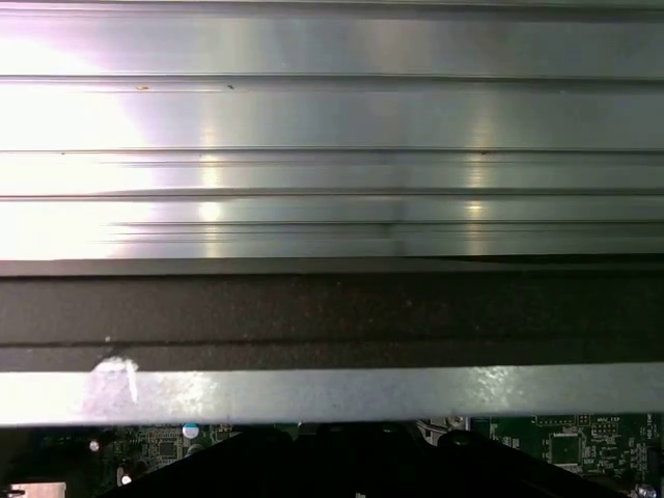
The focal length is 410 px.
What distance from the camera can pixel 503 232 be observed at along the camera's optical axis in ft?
0.729

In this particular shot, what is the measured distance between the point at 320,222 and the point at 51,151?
0.148 m

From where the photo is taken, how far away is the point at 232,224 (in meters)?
0.224

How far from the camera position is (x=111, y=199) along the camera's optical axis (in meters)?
0.221

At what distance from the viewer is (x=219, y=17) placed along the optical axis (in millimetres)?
213

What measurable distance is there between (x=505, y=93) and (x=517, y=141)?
2.6cm

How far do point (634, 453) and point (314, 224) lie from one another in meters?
0.202

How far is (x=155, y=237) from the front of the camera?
223 mm

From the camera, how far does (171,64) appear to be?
21.3 centimetres

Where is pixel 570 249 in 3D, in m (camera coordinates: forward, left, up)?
(0.222, -0.131, 0.004)

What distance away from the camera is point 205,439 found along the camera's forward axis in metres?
0.198

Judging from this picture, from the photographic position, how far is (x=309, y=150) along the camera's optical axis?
0.220m

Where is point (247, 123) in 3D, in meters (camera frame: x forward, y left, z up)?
(0.218, 0.044, 0.071)

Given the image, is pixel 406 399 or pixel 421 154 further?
pixel 421 154

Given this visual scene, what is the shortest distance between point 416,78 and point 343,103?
41 millimetres

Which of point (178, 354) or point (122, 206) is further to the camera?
point (122, 206)

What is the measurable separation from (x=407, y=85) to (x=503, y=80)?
52 mm

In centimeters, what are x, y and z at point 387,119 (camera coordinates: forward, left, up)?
(21.9, -3.1, 7.3)

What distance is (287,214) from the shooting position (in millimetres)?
223

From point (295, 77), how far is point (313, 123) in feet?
0.085

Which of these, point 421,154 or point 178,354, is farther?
point 421,154
